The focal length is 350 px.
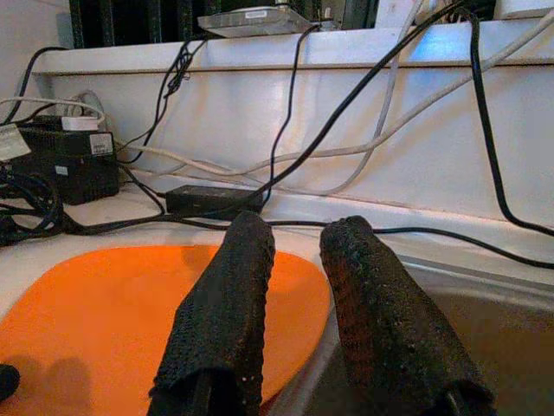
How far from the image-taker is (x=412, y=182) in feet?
1.335

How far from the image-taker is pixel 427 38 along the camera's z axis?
34.7 cm

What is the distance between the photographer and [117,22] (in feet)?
1.886

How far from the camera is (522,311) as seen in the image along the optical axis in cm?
29.0

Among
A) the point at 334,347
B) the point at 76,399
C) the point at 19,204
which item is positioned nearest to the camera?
the point at 76,399

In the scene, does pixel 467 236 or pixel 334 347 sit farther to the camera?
pixel 467 236

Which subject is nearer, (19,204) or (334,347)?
(334,347)

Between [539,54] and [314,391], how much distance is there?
344mm

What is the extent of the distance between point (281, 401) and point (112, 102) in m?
0.570

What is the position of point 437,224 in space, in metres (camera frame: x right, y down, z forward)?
(0.186, 0.023, 0.396)

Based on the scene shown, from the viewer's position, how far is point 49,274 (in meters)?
0.286

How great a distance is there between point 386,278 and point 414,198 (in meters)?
0.371

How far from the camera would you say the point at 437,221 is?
396 millimetres

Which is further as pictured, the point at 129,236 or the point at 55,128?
the point at 55,128

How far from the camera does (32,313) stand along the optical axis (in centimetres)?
25.0

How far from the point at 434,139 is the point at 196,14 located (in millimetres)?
389

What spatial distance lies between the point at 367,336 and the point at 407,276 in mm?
15

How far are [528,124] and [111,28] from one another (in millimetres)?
617

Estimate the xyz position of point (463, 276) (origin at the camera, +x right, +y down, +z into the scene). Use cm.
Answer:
(17.9, 6.8, 32.7)

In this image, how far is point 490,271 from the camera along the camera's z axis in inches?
13.45

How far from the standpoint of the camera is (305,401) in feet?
0.648

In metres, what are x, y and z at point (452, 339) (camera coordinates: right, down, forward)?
(0.032, 0.024, 0.062)

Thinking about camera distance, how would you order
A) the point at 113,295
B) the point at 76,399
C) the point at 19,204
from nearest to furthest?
the point at 76,399, the point at 113,295, the point at 19,204
